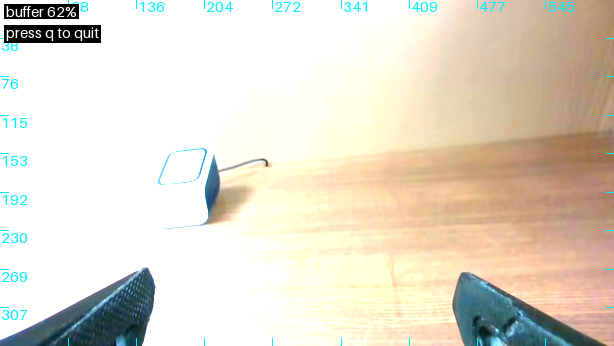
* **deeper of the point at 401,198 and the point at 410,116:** the point at 410,116
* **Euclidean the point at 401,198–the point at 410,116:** 19.3 centimeters
